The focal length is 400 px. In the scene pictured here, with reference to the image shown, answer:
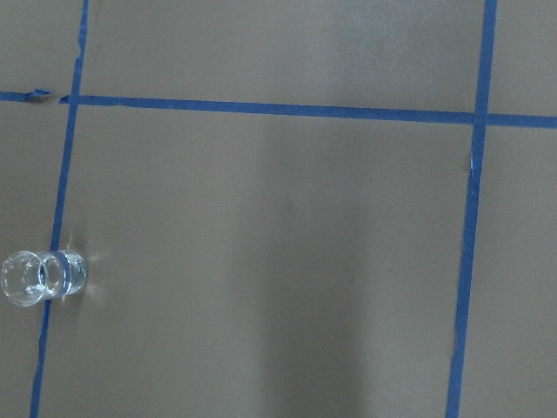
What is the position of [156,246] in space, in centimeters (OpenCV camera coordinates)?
(-12.3, 3.8, 40.2)

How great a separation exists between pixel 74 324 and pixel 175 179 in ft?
0.605

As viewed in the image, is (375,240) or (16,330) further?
(16,330)

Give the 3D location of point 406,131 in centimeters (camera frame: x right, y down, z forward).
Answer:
(11.4, -6.8, 36.0)

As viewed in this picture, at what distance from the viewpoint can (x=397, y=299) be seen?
354 mm

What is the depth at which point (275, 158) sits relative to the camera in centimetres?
38.2

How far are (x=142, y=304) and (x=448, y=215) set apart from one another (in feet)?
0.991

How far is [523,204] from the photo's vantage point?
33.8cm

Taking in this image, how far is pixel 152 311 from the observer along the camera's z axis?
0.399 m

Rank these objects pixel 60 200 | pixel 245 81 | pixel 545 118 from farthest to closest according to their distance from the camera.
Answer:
pixel 60 200, pixel 245 81, pixel 545 118

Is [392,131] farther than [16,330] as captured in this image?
No

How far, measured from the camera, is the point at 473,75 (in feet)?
1.152

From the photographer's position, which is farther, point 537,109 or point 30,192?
point 30,192

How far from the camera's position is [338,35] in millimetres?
376

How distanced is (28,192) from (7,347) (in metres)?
0.167

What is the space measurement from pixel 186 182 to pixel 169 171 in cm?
2.2

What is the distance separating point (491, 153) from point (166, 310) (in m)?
0.332

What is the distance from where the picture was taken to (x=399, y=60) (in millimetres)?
364

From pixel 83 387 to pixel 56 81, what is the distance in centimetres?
32.4

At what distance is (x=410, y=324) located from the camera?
35.1cm

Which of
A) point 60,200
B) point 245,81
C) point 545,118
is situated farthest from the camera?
point 60,200

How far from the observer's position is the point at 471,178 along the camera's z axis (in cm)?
34.7

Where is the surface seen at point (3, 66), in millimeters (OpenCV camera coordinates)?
(-311, -159, 450)
